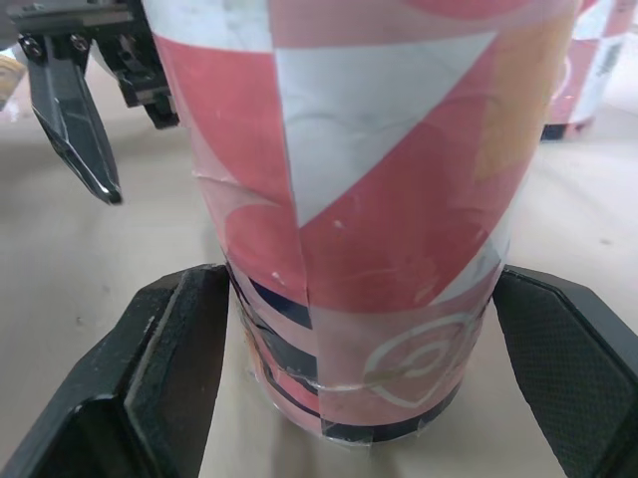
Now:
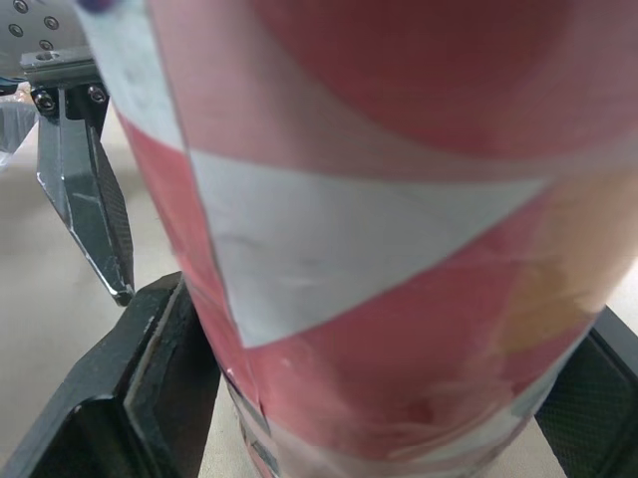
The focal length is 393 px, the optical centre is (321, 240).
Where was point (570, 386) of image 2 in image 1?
on the gripper
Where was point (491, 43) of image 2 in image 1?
out of view
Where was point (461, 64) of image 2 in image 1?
out of view
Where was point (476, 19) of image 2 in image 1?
out of view
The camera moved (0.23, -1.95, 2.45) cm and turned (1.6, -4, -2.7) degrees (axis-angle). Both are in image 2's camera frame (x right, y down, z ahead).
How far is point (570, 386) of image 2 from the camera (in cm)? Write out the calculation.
Match in image 1: it moves with the camera, so can't triangulate
Estimated depth ≈ 6.7 cm
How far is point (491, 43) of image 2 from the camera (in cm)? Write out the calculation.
Match in image 1: out of view, so can't triangulate
Estimated depth ≈ 3.3 cm
